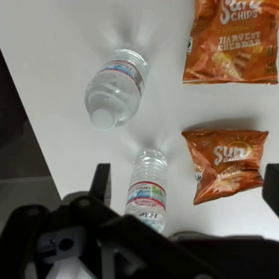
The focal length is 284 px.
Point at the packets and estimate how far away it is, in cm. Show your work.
Location: (229, 160)
Endpoints: (194, 167), (261, 156)
Span in pixels = sqrt((261 - 194)^2 + (167 - 156)^2) = 68 px
True span ≈ 11.3 cm
Depth = focal length * true span / span in pixels = 284 * 11.3 / 68 = 47.2 cm
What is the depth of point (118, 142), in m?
0.529
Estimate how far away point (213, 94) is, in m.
0.457
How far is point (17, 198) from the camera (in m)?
1.521
